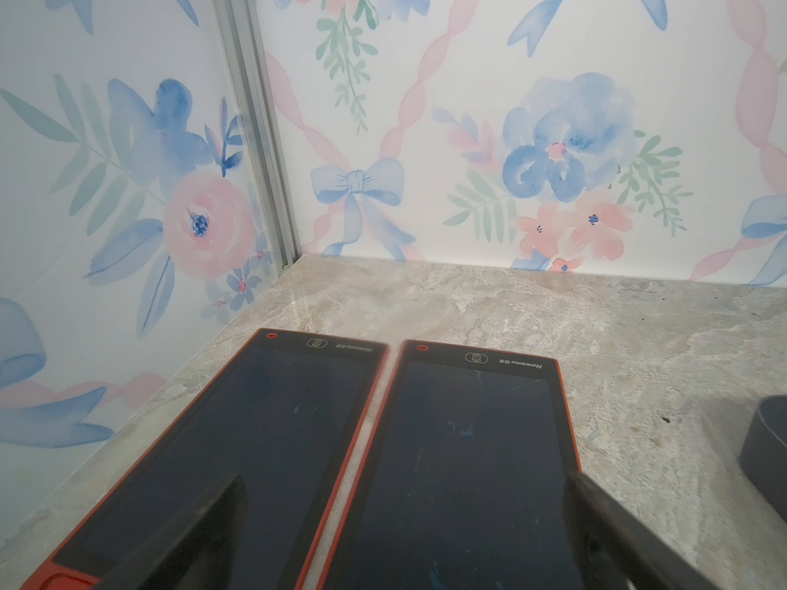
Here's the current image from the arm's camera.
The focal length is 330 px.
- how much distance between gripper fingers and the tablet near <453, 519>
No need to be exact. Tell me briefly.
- The tablet near <453, 519> is located 13 centimetres from the end effector's fingertips.
